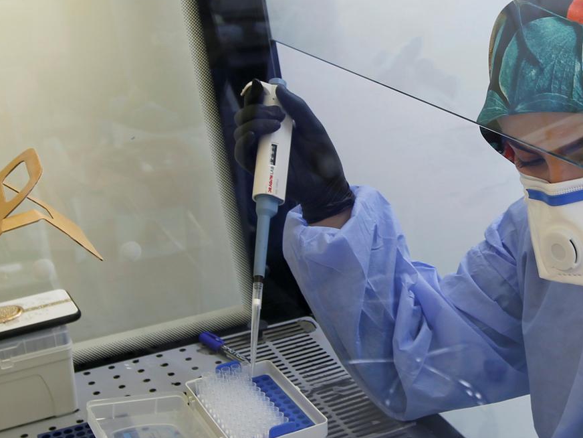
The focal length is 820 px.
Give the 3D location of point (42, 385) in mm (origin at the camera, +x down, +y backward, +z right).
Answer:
(230, -1133, -342)

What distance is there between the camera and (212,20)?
1392 mm

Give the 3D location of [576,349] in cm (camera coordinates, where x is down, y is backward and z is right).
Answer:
(16, -96, 35)

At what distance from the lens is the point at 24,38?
1.34 m

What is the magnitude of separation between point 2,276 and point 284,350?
51 centimetres

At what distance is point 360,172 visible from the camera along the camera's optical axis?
3.79 feet

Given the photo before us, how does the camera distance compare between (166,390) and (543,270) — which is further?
(166,390)

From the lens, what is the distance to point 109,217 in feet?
4.73

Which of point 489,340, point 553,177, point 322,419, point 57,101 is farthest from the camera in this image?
point 57,101

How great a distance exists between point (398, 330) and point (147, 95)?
24.2 inches

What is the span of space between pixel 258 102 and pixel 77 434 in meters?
0.54

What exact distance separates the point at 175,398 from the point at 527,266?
491 mm

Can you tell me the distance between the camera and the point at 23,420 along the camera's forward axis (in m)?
1.12

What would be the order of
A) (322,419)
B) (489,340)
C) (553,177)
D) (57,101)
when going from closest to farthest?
(553,177) < (322,419) < (489,340) < (57,101)

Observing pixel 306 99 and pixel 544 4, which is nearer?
pixel 544 4

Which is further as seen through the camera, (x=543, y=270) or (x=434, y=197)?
(x=434, y=197)

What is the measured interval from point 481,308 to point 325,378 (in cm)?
24

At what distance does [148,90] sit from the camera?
1420 millimetres

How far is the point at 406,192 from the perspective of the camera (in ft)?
3.64

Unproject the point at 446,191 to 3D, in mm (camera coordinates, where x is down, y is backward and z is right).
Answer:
(-35, -1036, 199)

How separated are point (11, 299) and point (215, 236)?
0.36m

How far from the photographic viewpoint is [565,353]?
3.23 ft

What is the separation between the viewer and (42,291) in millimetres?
1387
